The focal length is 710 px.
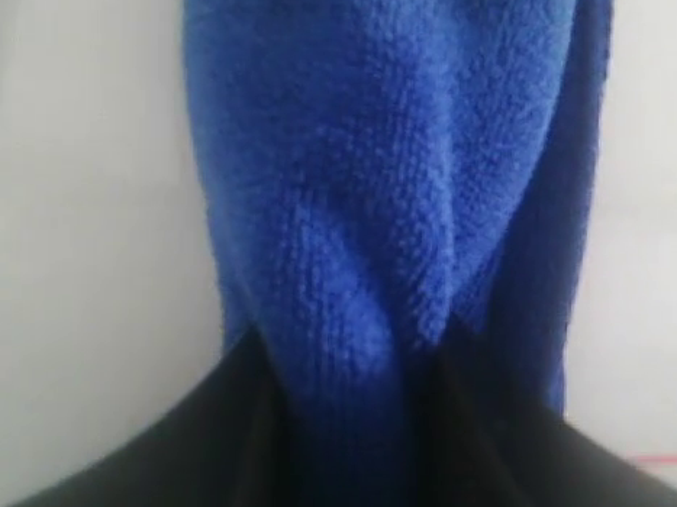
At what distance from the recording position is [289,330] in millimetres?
96

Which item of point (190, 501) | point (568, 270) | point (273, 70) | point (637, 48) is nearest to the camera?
point (190, 501)

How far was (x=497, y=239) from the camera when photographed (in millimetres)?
118

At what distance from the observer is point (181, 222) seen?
13.6 centimetres

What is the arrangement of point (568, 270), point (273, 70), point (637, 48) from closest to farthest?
1. point (273, 70)
2. point (568, 270)
3. point (637, 48)

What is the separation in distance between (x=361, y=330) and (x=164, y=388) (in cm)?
5.5

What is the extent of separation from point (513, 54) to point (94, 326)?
0.09 meters

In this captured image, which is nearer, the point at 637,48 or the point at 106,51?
the point at 106,51

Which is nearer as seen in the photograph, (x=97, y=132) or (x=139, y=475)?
(x=139, y=475)

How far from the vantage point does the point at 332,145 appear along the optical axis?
9.3 cm

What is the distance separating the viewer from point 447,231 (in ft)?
0.33

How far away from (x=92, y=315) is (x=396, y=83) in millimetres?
74

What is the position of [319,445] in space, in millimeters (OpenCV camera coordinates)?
(-2, 26, 99)

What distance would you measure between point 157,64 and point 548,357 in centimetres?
9.1

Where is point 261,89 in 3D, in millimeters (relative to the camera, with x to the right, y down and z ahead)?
(-10, -22, 94)

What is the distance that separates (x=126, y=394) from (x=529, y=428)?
80 millimetres

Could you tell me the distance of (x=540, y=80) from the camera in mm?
104

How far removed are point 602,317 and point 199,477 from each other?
11.5 cm

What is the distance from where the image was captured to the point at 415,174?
94mm

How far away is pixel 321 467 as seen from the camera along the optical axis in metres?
0.10

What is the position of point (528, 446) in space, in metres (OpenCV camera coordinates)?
(0.020, 0.020, 0.077)

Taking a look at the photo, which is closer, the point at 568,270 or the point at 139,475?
the point at 139,475

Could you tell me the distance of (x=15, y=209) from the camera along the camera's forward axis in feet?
0.42
